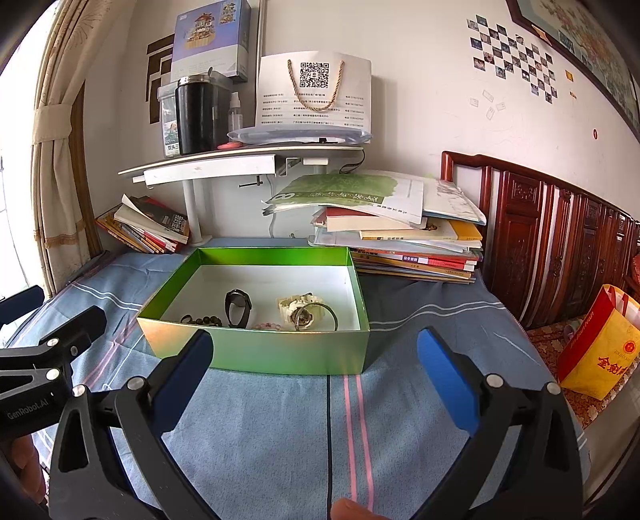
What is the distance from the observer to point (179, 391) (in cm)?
7.0

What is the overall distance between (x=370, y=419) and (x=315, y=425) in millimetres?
57

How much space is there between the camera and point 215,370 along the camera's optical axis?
0.864 feet

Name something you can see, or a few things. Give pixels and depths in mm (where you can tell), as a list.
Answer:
- black watch (237, 307): 363 mm
- thin bangle (326, 314)
- pink bead bracelet (267, 326)
- cream watch (298, 308): 324 mm
- green box (256, 348): 243 mm
- yellow-red bag (600, 348)

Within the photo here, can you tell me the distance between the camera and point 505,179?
21.34 inches

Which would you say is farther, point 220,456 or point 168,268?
point 168,268

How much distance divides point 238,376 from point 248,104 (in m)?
0.60

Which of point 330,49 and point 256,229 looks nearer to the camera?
point 330,49

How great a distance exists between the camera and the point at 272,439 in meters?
0.19

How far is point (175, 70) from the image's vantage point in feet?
1.31

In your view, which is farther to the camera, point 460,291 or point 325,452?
point 460,291

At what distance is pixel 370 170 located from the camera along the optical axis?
516mm

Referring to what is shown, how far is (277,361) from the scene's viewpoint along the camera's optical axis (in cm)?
25.3

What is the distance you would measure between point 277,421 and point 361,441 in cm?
8.7

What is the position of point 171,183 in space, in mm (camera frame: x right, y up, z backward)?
(-437, 230, -618)

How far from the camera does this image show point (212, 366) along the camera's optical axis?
0.868 ft

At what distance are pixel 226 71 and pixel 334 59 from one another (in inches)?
9.90

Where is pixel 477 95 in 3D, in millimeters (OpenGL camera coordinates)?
(454, 464, -463)
